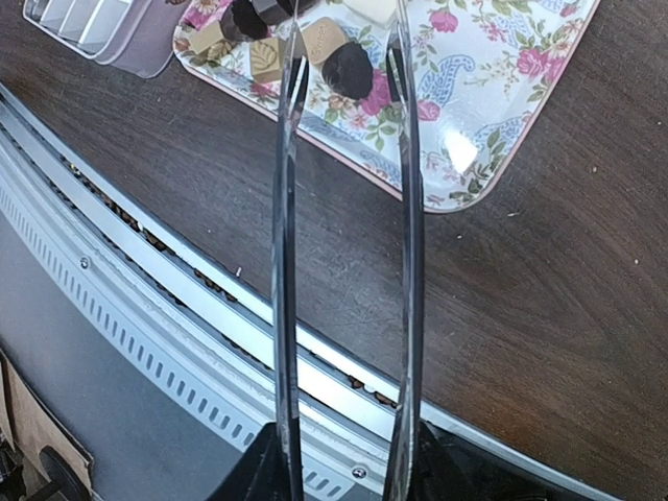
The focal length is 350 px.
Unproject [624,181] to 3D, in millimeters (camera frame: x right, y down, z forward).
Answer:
(163, -38, 155)

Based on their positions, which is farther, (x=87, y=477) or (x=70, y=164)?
(x=87, y=477)

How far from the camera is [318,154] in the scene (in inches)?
7.69

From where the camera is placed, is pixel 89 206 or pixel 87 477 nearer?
pixel 89 206

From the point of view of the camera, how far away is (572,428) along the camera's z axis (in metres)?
0.181

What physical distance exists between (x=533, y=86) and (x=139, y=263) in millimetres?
283

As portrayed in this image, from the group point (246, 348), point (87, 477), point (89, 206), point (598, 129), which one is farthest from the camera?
point (87, 477)

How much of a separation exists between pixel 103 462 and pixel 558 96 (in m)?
0.549

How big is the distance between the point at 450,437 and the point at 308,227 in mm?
163

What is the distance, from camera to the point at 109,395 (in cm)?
27.4

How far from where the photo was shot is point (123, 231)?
24.0cm

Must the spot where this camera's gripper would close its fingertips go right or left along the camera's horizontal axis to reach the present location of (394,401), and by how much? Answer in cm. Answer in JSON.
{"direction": "right", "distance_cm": 3.3}

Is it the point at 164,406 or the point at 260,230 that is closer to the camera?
the point at 260,230

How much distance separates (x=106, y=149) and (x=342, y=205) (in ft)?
0.655

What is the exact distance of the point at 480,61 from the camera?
6.30 inches

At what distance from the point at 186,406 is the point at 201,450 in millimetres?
45

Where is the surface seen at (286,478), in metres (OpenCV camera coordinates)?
(-0.013, 0.058, 0.076)

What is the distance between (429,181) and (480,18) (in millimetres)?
98

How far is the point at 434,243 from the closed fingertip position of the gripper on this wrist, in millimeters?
122

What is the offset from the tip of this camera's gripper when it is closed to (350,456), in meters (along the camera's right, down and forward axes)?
(0.006, 0.091, 0.126)

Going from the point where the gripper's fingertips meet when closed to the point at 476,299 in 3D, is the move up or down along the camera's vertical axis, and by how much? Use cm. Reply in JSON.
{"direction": "up", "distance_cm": 2.6}

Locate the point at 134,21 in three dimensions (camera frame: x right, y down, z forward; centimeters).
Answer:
(-12.4, -13.7, 15.9)

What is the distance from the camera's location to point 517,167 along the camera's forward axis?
0.171 metres

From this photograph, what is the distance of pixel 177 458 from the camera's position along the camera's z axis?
0.263m

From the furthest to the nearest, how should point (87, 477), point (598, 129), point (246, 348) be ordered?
point (87, 477)
point (246, 348)
point (598, 129)

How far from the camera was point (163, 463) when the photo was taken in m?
0.271

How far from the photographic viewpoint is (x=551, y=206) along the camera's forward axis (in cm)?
16.9
